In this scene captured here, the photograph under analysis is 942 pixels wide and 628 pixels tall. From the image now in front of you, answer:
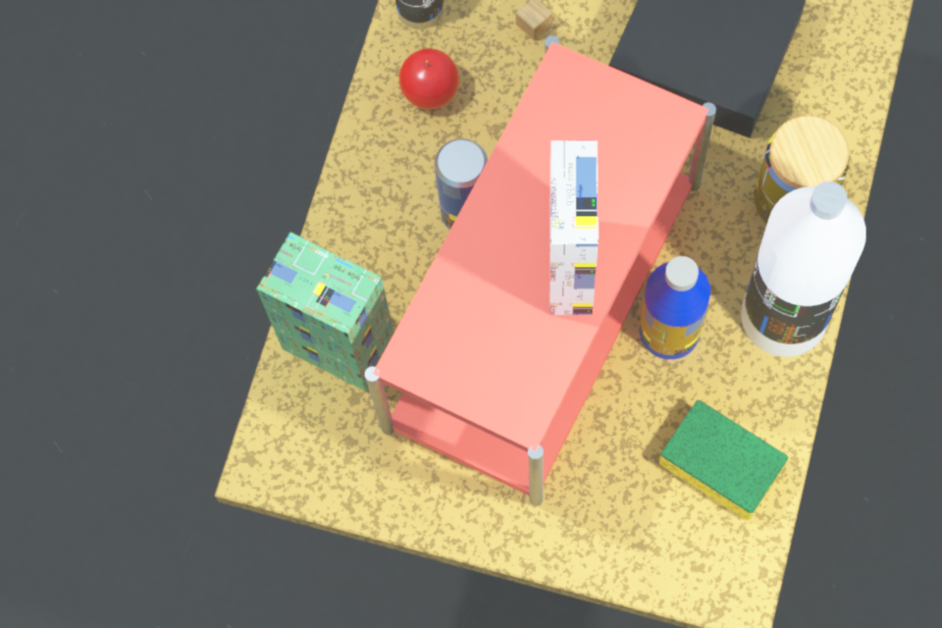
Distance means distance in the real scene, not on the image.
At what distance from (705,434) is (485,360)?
259 mm

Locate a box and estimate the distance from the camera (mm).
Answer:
[573, 227], 1525 mm

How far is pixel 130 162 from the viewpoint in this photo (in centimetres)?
270.6

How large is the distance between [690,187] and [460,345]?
36.4cm

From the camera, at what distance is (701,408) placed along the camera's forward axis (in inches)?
71.11

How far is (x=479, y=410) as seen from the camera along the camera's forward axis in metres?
1.661

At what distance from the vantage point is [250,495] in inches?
72.11

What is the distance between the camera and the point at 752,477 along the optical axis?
5.844ft

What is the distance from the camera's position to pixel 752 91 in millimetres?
1903

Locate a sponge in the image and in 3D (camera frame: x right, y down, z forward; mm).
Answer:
[723, 459], at (247, 142, 1788)

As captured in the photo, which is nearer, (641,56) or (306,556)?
(641,56)

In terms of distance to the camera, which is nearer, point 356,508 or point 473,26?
point 356,508

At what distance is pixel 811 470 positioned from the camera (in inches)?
99.04

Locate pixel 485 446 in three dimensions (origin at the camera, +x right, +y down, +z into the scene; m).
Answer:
(0.014, 0.132, 1.822)

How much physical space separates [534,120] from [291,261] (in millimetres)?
269

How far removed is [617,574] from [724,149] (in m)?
0.470

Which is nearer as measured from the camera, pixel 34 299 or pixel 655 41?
pixel 655 41

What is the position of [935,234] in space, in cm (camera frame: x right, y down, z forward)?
(66.6, -11.5, 262.4)

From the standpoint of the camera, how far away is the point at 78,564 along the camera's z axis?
8.231 feet
